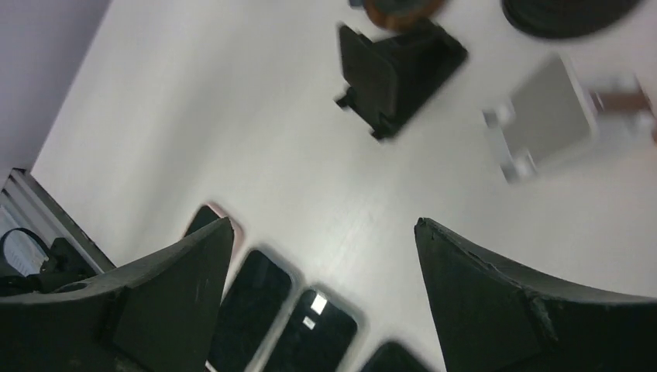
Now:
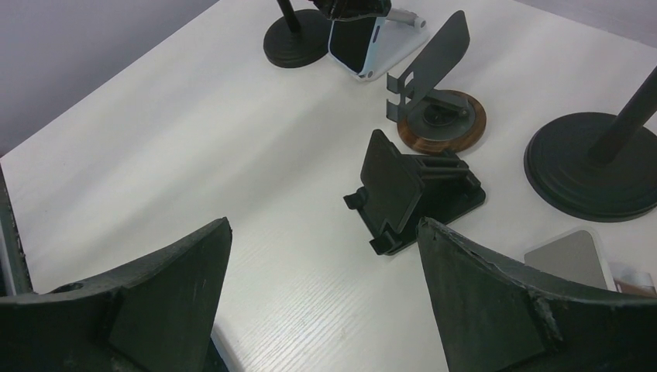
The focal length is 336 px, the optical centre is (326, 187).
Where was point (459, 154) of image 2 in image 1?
[431, 18]
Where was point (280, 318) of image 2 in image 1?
[316, 223]
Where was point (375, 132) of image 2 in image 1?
[342, 29]
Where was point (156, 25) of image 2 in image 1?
out of view
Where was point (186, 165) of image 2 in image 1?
[185, 122]
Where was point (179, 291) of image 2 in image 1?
on the gripper
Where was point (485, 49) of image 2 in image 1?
out of view
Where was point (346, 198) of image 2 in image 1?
[338, 101]
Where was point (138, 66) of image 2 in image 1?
[97, 41]
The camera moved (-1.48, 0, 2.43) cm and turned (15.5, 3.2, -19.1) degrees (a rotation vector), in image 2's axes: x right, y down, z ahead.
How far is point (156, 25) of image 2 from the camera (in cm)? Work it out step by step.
In image 1: out of view, so can't triangulate
Estimated depth: about 62.8 cm
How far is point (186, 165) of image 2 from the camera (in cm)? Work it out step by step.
In image 1: (185, 122)
Lens distortion: small
With the camera's turn undone = (185, 122) rotated by (-15.5, -3.2, 19.1) degrees = (182, 167)
Disparity in x = 182 - 186 = -4 px, too small to triangulate
Estimated depth: about 43.9 cm
